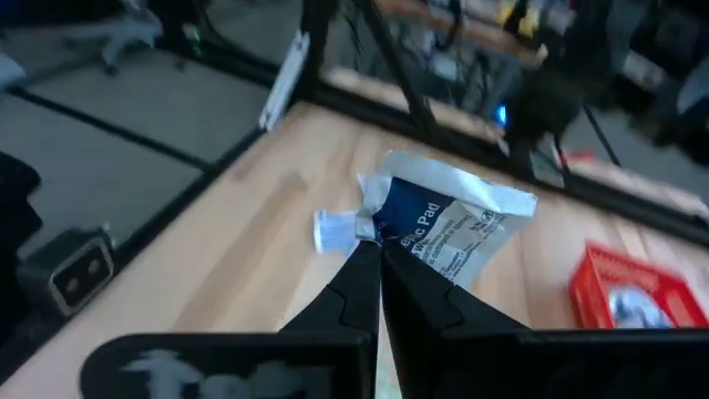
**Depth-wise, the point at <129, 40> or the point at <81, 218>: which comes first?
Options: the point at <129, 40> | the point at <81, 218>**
the point at <81, 218>

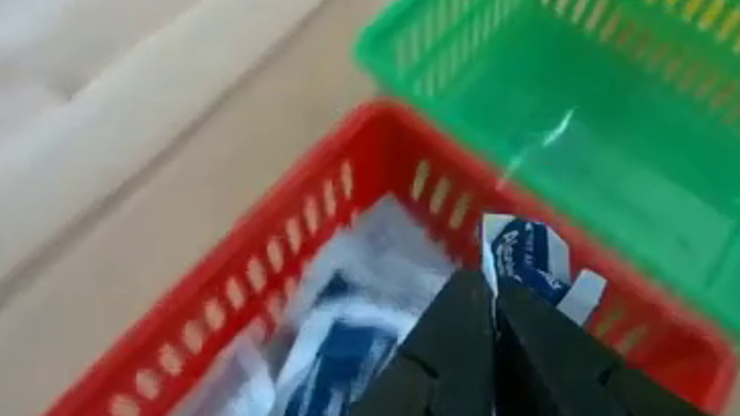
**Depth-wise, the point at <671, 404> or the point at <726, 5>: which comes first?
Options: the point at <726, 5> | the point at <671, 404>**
the point at <671, 404>

